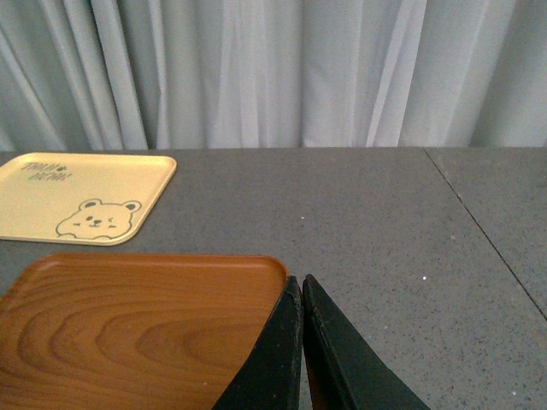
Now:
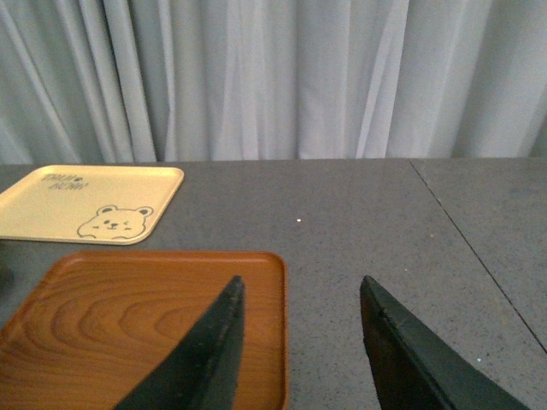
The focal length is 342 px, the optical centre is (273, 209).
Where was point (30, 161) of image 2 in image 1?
[11, 148]
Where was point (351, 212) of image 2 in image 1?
[361, 208]
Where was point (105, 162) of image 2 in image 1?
[91, 149]
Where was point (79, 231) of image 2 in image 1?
[58, 229]
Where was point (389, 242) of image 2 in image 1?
[404, 244]
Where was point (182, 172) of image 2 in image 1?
[174, 162]
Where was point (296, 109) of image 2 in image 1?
[300, 92]
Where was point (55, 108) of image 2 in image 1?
[34, 90]
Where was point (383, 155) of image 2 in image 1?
[395, 144]
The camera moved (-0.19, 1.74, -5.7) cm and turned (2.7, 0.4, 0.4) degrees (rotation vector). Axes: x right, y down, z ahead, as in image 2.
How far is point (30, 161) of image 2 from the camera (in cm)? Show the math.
Same point in image 1: (11, 148)
Lens distortion: small
Without the rotation = (11, 148) rotated by (-2.7, -0.4, -0.4) degrees = (9, 166)
Disparity in x = 9 − 30 = -21 px
Pixels from centre = 9 − 273 = -264 px
Depth = (focal length × move right − pixels from centre × move ahead) / disparity = (342 × (-0.19) − (-264) × (-5.7)) / (-21) = (-64.98 − 1504.8) / (-21) = -1569.78 / (-21) = 74.8 cm
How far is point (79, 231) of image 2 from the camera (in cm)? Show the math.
Same point in image 1: (58, 229)
Lens distortion: small
Without the rotation = (58, 229) rotated by (-2.7, -0.4, -0.4) degrees = (54, 247)
Disparity in x = 54 − 79 = -25 px
Pixels from centre = 54 − 273 = -219 px
Depth = (focal length × move right − pixels from centre × move ahead) / disparity = (342 × (-0.19) − (-219) × (-5.7)) / (-25) = (-64.98 − 1248.3) / (-25) = -1313.28 / (-25) = 52.5 cm
